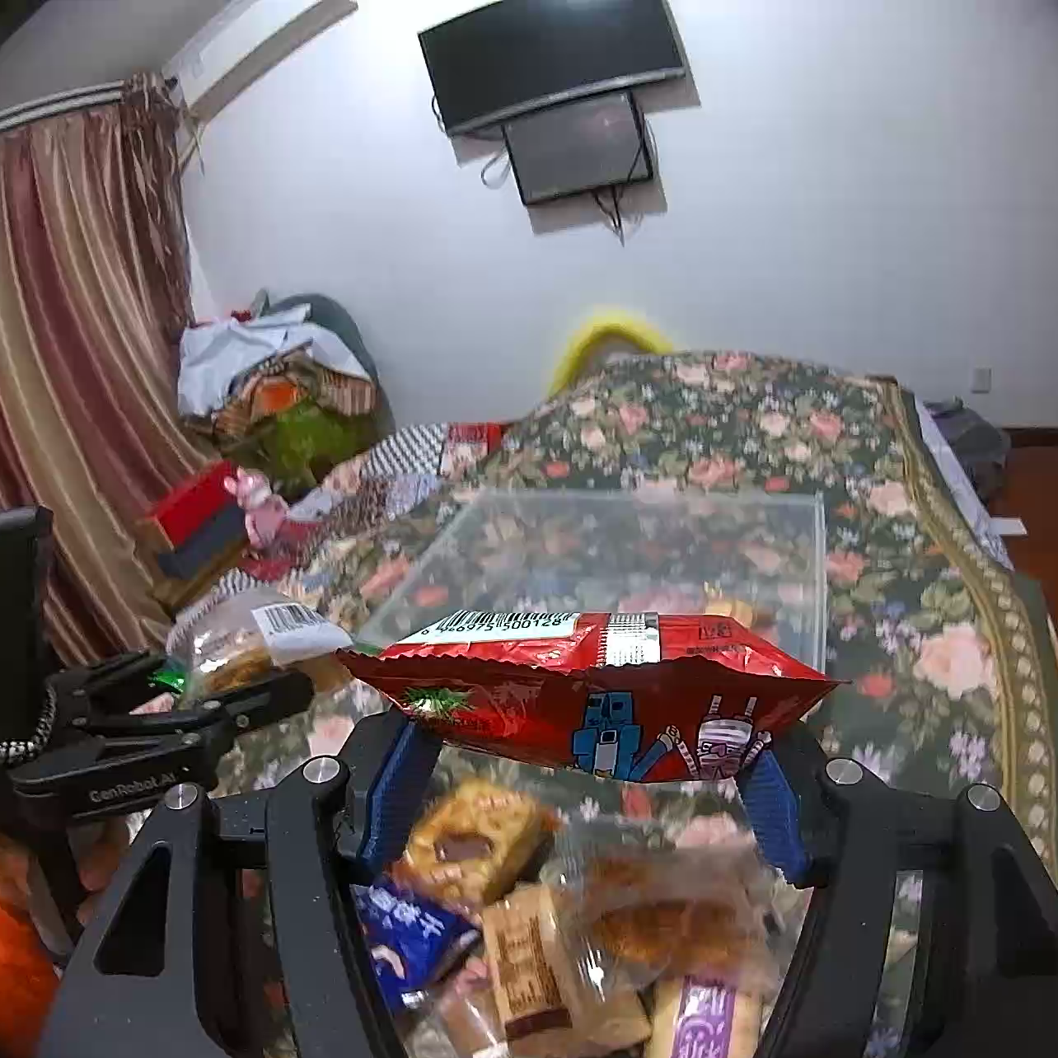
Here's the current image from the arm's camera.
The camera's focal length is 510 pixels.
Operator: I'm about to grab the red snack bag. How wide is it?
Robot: 3.0 centimeters.
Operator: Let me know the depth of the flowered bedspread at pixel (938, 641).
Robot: 25.1 centimeters.
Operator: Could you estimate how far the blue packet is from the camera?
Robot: 17.1 centimeters.
